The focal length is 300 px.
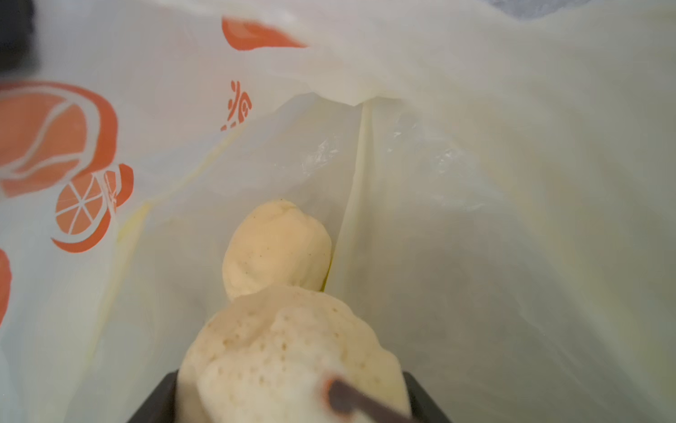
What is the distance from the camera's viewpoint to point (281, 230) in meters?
0.178

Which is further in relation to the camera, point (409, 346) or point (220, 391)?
point (409, 346)

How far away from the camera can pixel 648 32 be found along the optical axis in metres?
0.199

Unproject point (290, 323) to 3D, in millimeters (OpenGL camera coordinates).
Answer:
(-12, -26, -73)

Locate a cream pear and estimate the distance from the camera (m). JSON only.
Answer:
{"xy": [265, 420], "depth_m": 0.062}

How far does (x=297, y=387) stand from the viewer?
0.212ft

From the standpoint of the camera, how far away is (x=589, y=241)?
16.2 cm

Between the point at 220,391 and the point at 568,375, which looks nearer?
the point at 220,391

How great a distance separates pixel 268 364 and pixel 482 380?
0.414 feet

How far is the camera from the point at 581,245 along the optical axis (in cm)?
16.3

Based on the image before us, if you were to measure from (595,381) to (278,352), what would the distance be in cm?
14.1

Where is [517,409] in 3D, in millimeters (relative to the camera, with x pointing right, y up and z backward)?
(76, -80, -144)

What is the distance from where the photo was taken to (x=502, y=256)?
174mm

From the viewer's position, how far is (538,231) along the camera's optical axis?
0.568ft

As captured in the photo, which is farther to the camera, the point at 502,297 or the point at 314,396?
the point at 502,297

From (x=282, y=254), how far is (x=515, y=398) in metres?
0.124

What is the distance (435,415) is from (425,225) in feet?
0.421

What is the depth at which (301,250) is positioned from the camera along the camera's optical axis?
6.76 inches
